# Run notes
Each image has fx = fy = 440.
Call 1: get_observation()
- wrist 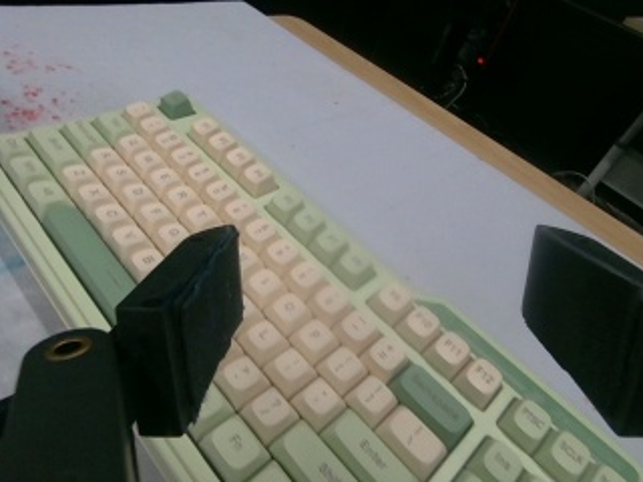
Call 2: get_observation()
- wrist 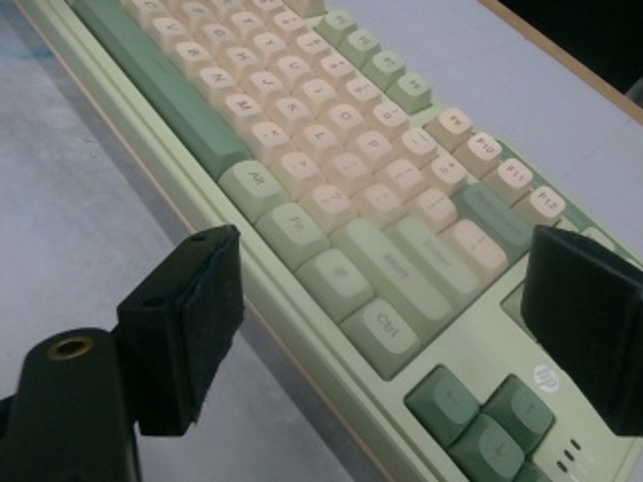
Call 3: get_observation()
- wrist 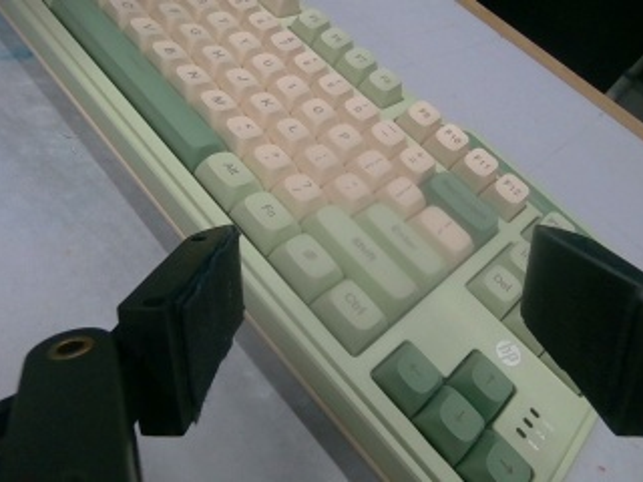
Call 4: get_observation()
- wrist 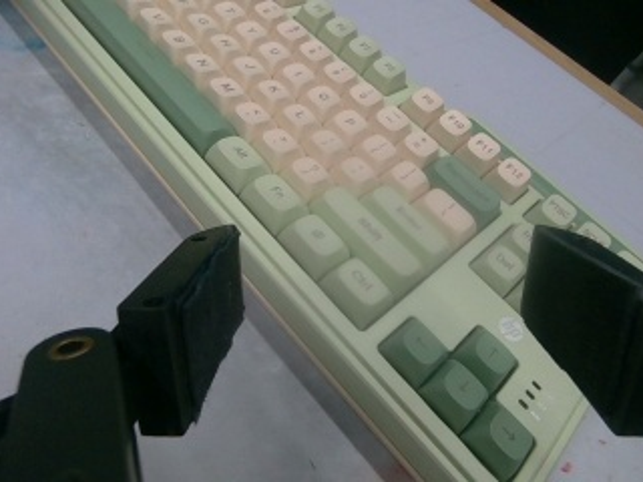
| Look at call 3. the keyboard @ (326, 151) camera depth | 7.4 inches |
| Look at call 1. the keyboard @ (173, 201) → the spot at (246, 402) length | 4.8 inches |
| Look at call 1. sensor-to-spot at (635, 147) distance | 53.7 inches |
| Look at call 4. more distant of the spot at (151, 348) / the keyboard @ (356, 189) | the keyboard @ (356, 189) |
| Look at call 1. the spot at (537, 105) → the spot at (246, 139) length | 61.0 inches |
